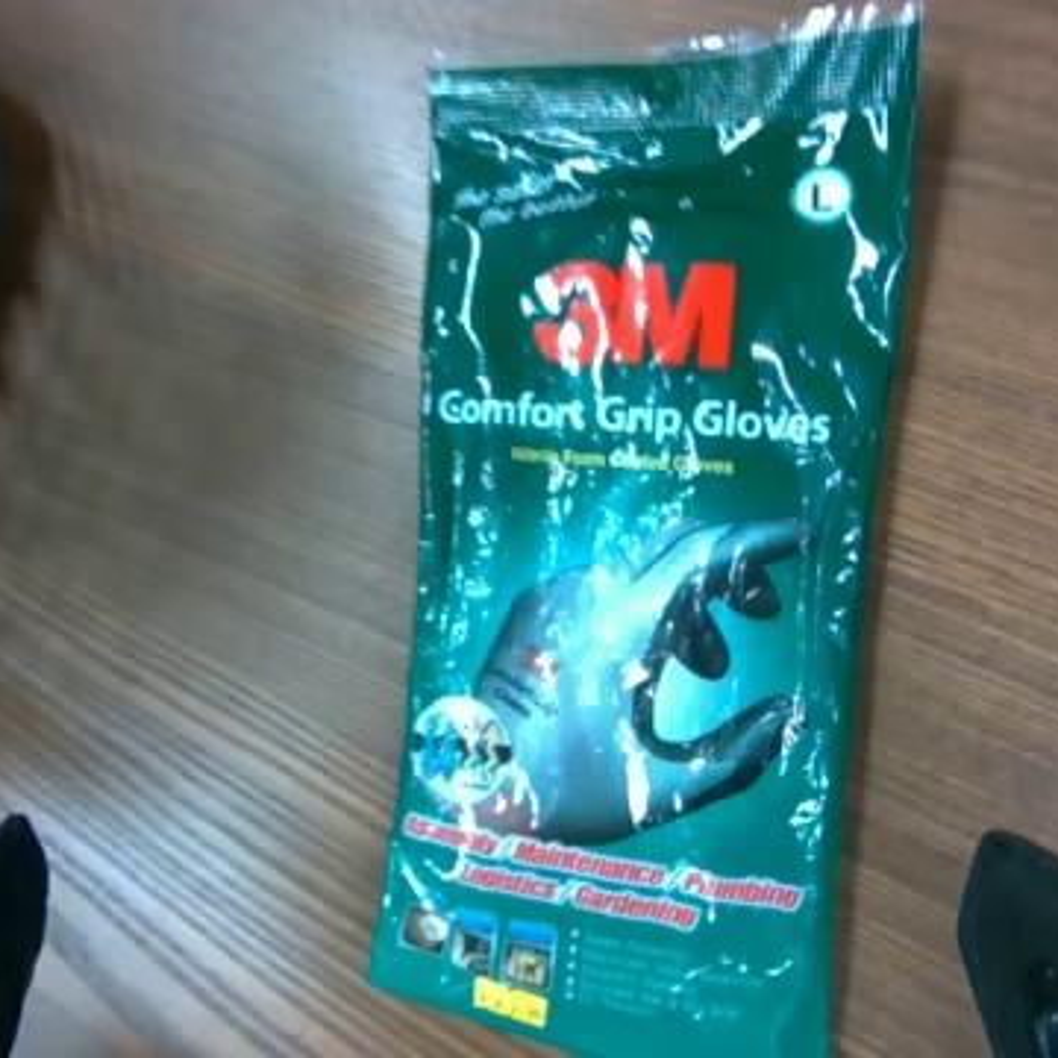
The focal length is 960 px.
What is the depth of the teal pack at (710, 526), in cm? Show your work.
Physical size: about 12.8 cm
Edge pixels: (424, 507), (869, 538)
Size in pixels = sqrt((869 - 424)^2 + (538 - 507)^2) = 446 px
Depth = focal length * physical size / size in pixels = 960 * 12.8 / 446 = 27.6 cm
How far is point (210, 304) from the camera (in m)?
0.334
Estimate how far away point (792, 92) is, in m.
0.255
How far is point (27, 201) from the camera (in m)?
0.360
